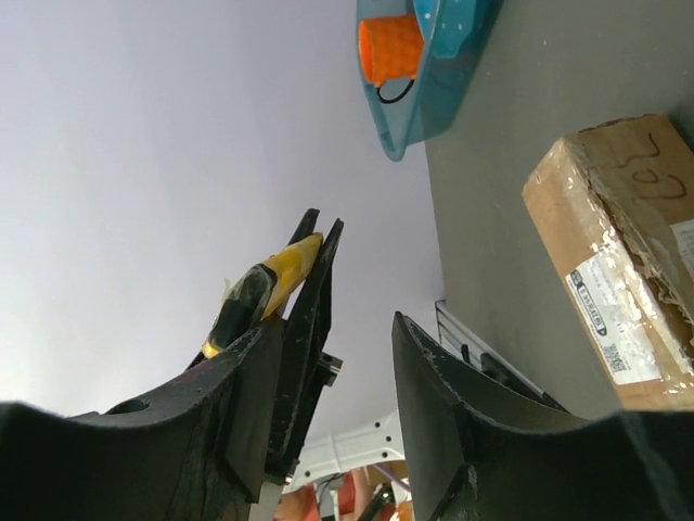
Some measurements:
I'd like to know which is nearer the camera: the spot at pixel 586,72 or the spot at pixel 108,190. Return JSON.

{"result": "spot at pixel 586,72"}

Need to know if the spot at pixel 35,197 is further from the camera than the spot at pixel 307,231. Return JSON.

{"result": true}

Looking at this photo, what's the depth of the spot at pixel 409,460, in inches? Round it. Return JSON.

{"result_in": 4}

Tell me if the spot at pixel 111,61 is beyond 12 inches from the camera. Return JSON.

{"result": true}

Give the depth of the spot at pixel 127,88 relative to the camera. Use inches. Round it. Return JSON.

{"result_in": 27}

